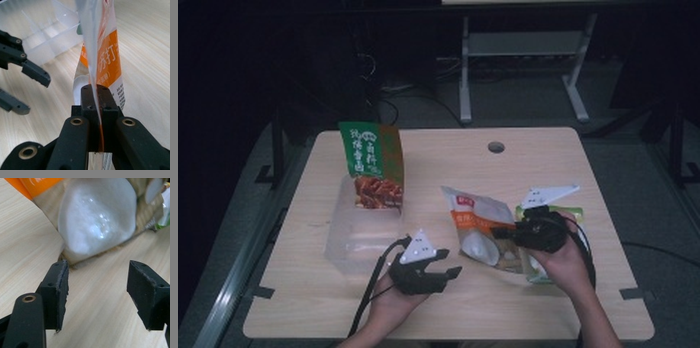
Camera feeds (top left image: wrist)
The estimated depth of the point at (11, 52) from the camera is 0.186 m.
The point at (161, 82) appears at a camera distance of 0.248 m.
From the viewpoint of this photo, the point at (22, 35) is 0.378 m away.
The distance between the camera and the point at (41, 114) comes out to 0.250 m.
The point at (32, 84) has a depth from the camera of 0.291 m.
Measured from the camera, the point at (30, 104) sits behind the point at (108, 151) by 0.186 m.
